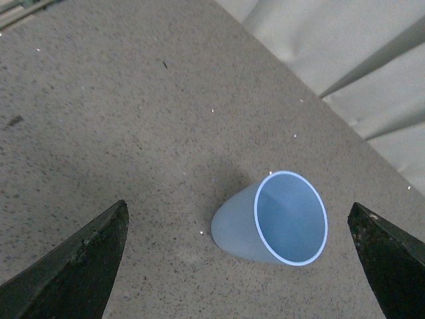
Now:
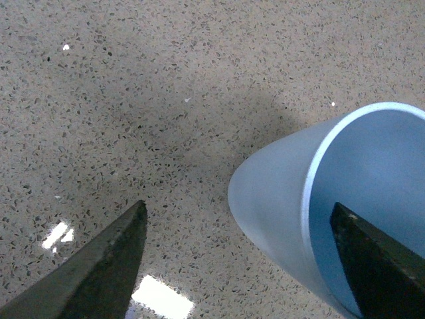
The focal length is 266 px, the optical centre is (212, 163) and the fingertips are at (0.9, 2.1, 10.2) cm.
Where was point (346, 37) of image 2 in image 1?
[274, 132]
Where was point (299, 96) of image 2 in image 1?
[250, 168]
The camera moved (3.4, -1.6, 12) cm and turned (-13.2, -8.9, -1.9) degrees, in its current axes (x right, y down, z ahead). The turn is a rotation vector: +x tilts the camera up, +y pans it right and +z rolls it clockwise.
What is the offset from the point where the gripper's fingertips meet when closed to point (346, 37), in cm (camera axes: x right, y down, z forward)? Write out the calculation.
Match in image 1: (274, 132)
Lens distortion: small
Corrected for the turn = (274, 132) rotated by (13.2, 8.9, 1.9) degrees = (327, 67)
Shift in y = 67 − 37 = 30 px
Pixels from centre = 67 − 163 = -96 px
Depth = (focal length × move down − pixels from centre × move ahead) ÷ shift = (266 × (-1.6) − (-96) × 12) ÷ 30 = (-425.6 − (-1152)) ÷ 30 = 726.4 ÷ 30 = 24.2 cm
Right of the camera ≈ 12.5 cm
Down from the camera ≈ -11.6 cm
From the fingertips = (right, down, depth) − fingertips = (12.5, -11.6, 24.2) − (0.9, 2.1, 10.2) = (11.6, -13.7, 14.0) cm
Between the fingers? no
